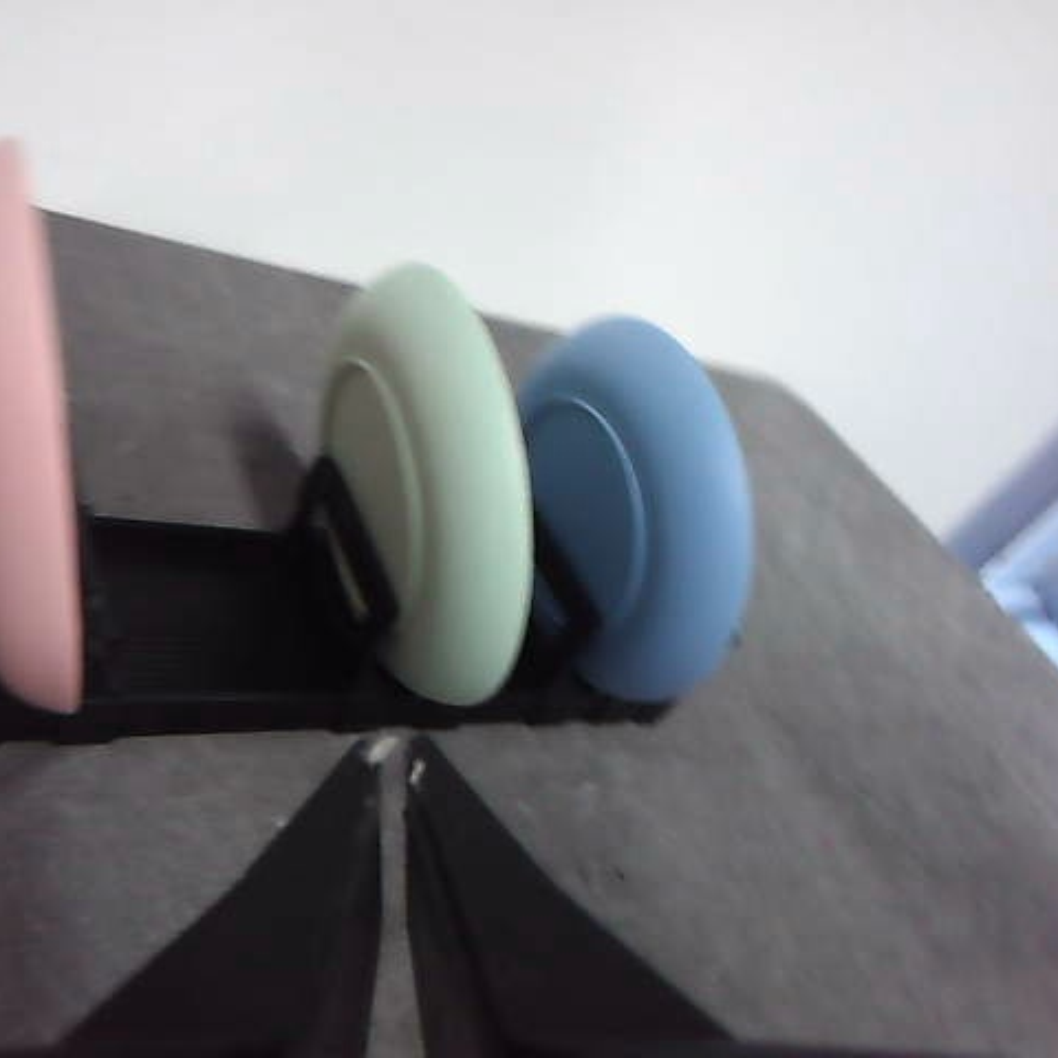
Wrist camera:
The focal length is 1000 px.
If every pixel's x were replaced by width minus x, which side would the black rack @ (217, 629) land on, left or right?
right
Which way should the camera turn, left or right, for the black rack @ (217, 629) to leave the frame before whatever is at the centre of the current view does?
right
